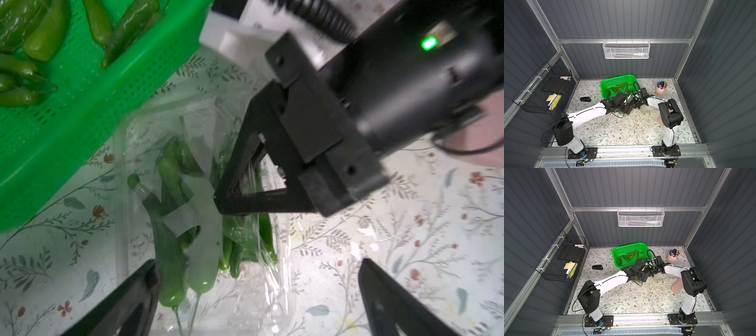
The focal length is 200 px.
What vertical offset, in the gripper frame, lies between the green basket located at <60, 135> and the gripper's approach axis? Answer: Up by 3.6 cm
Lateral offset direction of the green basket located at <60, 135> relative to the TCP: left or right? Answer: Left
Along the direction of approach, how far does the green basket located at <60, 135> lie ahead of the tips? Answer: 6.4 cm
